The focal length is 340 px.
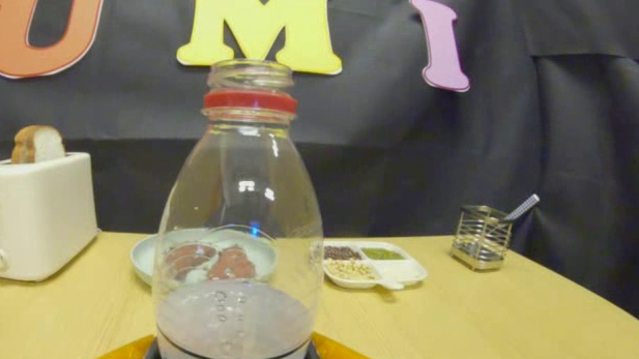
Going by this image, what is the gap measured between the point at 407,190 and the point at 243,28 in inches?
21.40

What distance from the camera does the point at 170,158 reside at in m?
0.594

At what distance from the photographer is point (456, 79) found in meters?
0.804

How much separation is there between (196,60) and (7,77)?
0.422m

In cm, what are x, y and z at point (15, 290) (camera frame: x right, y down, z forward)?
(-36.1, 15.1, 26.6)

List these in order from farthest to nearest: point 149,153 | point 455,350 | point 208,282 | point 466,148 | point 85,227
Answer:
point 466,148, point 149,153, point 85,227, point 455,350, point 208,282

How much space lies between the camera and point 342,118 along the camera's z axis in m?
0.709

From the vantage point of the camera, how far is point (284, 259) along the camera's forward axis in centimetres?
10.3

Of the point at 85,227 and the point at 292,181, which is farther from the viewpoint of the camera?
the point at 85,227

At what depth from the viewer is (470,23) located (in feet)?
2.664

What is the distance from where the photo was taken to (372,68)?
28.51 inches

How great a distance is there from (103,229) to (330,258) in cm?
44.0

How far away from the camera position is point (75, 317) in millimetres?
255

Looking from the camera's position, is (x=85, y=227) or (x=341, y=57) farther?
(x=341, y=57)

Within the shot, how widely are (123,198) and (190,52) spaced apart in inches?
14.13

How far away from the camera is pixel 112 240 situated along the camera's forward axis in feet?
1.607

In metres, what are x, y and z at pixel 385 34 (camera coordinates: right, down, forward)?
(0.176, -0.389, 0.729)
